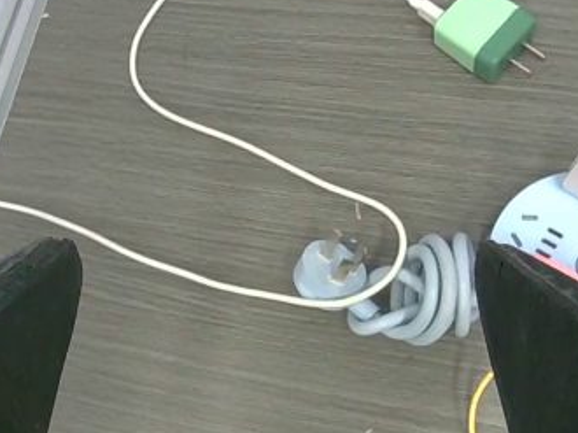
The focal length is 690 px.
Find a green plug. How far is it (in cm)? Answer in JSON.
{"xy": [487, 34], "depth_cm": 38.5}
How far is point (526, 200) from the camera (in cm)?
34.8
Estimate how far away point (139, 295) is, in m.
0.40
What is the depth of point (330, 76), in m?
0.42
